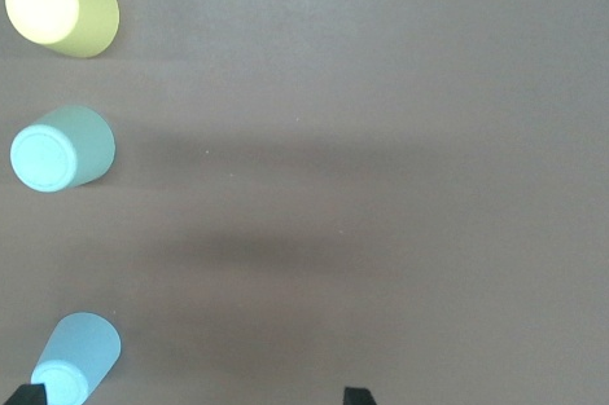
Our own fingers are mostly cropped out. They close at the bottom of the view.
The straight-line distance between the gripper tips and the yellow cup at <62, 8> is 12.7 inches.
The arm's lateral step to align the jaws with the light blue cup at <65, 150> is 4.8 inches to the left.
Ignoring sideways offset, the light blue cup at <65, 150> is ahead of the fingertips along the approach axis by 10.0 inches.
In the wrist camera image, pointing straight at the light blue cup at <65, 150> requires the gripper to move up.
